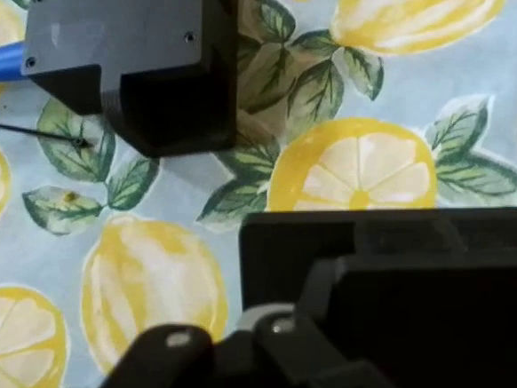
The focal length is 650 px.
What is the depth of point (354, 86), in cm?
31.3
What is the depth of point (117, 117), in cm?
28.2
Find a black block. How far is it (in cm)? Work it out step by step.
Location: (134, 30)
Opposite edges: (24, 40), (236, 53)
Size in the image = sqrt((236 - 24)**2 + (53 - 40)**2) = 212 px
Physical size ~ 9.6 cm
Distance = focal length * physical size / size in the image = 650 * 9.6 / 212 = 29.4 cm
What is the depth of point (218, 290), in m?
0.295
